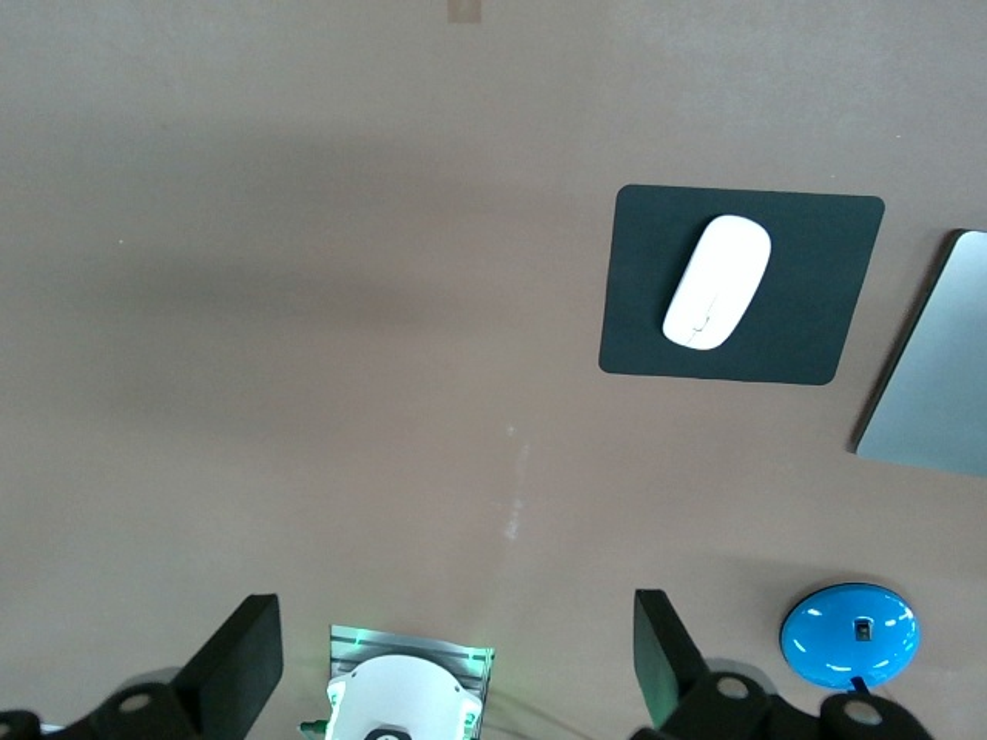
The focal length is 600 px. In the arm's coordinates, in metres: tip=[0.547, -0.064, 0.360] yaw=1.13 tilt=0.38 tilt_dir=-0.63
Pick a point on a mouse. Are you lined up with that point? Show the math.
Mouse: at (725, 270)
Spot straight below the gripper: (517, 251)
Error right in the image ≈ 0.164 m
Error up in the image ≈ -0.009 m
Image right, in the arm's axes = (cos(yaw), sin(yaw)) = (cos(1.13), sin(1.13)) = (0.427, 0.904)
Image up, in the arm's axes = (-sin(yaw), cos(yaw)) = (-0.904, 0.427)
Move = error right × image right + error up × image up = 0.164 × (0.427, 0.904) + (-0.009) × (-0.904, 0.427) = (0.078, 0.144) m
New position = tip + move = (0.547, -0.064) + (0.078, 0.144) = (0.625, 0.080) m
Distance to move = √(0.078² + 0.144²) = 0.164 m
Lined up (within 0.02 m)? 0.164 ≥ 0.02, so no
